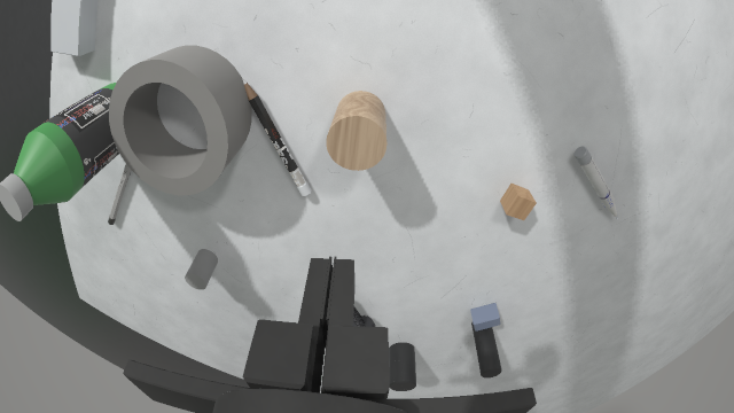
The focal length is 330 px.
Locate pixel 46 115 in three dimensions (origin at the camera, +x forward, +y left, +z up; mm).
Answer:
(1027, 1619, 461)

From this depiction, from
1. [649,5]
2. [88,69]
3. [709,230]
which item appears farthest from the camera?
[709,230]

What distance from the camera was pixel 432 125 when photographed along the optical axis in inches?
9.40

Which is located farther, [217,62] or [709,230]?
[709,230]

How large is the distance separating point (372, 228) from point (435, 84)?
143 millimetres

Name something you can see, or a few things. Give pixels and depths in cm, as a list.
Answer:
- bottle (61, 155): 14.8 cm
- block (517, 202): 25.3 cm
- cylinder (358, 132): 18.9 cm
- pencil (276, 140): 24.1 cm

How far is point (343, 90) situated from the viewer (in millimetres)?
225

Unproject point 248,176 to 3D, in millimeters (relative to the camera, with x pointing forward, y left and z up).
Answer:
(272, 104, 27)

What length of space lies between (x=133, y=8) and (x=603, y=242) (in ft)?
1.69

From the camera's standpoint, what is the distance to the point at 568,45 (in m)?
0.19

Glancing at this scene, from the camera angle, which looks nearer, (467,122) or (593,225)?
(467,122)

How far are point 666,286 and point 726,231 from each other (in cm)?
14.4

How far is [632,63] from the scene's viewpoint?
18.8cm

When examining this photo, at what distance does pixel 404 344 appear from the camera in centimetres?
42.0

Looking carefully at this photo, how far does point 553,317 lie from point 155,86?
0.53 metres

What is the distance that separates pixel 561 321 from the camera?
0.40m

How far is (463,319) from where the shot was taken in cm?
38.9

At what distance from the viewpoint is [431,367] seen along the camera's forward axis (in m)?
0.47
